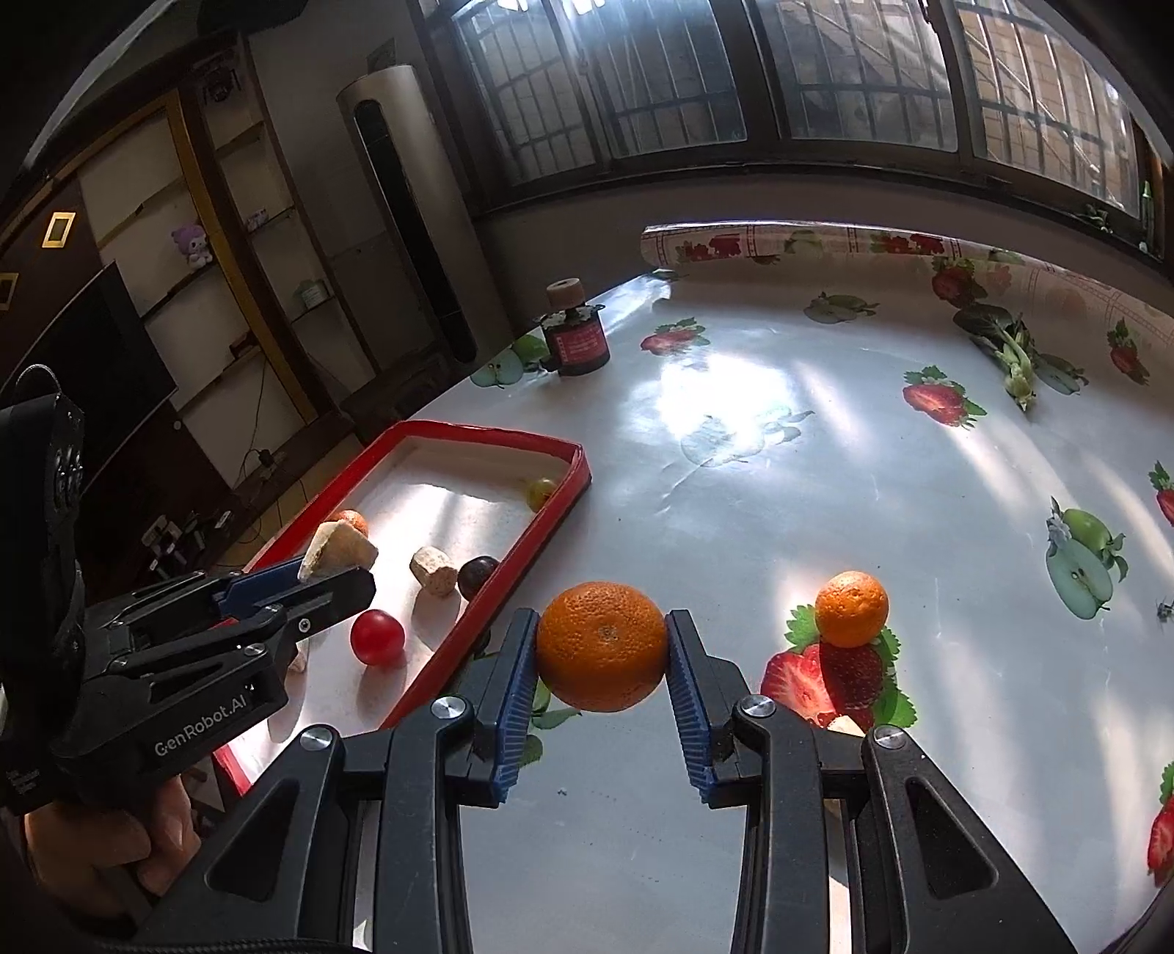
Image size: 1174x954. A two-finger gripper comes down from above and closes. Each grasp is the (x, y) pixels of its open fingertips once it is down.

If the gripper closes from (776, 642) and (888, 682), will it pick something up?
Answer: No

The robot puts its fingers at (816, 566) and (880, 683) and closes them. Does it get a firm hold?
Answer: Yes

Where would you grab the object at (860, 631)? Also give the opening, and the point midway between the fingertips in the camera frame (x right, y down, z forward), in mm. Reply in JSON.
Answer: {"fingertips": [[794, 602], [901, 639]], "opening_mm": 57, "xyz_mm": [115, 53, 181]}

